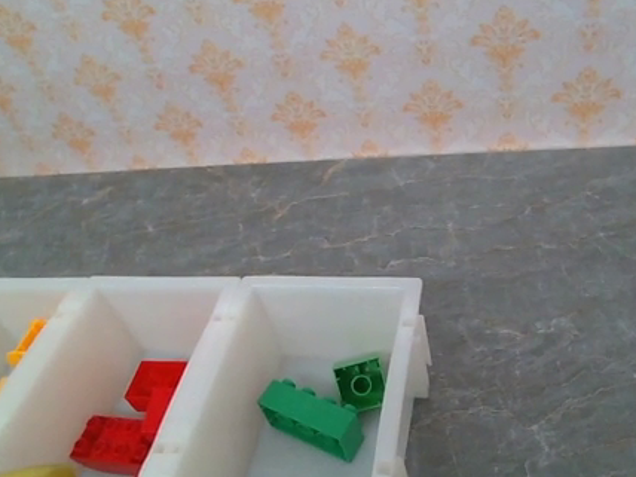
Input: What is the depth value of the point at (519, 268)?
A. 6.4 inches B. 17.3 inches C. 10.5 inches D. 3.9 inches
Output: B
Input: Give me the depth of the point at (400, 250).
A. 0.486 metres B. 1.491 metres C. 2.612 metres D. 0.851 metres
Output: A
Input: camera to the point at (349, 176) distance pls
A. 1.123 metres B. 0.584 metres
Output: B
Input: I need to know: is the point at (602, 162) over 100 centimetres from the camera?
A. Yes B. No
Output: B
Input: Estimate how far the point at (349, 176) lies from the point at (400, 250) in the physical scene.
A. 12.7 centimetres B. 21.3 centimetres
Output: A
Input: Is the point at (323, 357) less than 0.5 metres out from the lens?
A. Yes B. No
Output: A
